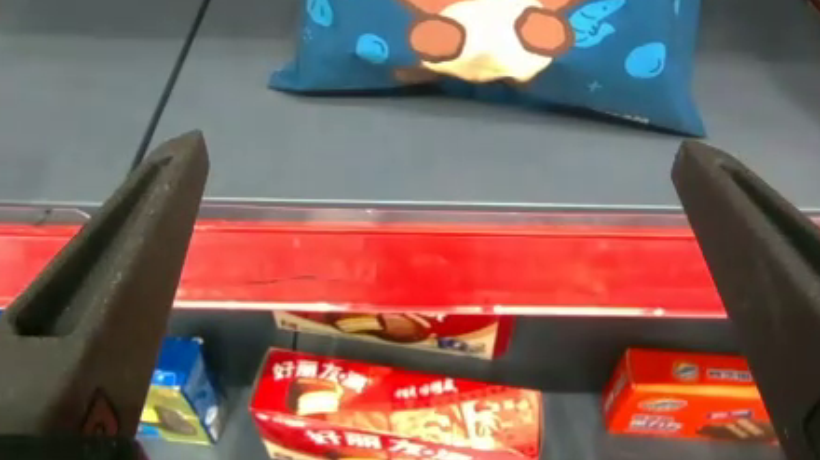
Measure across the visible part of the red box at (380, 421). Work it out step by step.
Actual size: about 25.2 cm
Edge pixels: (253, 401), (540, 448)
Apparent size = sqrt((540 - 253)^2 + (448 - 401)^2) = 291 px
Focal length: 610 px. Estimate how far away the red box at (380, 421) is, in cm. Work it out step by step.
Depth = focal length * actual size / apparent size = 610 * 25.2 / 291 = 52.8 cm
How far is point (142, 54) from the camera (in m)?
0.341
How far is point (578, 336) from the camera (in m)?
0.666
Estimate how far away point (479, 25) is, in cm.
25.1
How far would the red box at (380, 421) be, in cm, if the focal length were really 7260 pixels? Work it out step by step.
Depth = focal length * actual size / apparent size = 7260 * 25.2 / 291 = 628.7 cm
